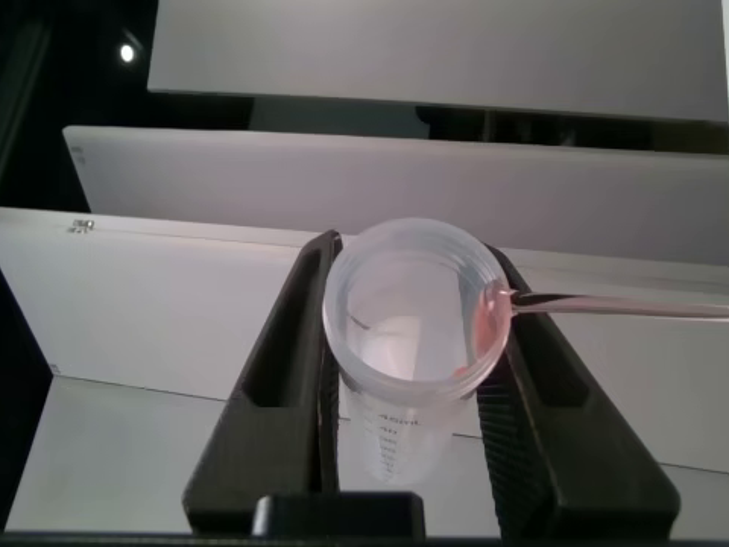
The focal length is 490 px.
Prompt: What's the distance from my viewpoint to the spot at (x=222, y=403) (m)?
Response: Approximately 1.099 m.

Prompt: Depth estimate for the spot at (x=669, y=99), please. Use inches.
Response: 51.4 in from the camera.

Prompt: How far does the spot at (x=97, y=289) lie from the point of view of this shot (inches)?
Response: Its depth is about 38.4 in.

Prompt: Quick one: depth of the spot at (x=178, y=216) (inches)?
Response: 45.2 in.

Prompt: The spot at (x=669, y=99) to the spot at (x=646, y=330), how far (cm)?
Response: 82.3 cm

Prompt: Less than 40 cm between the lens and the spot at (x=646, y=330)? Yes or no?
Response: No.

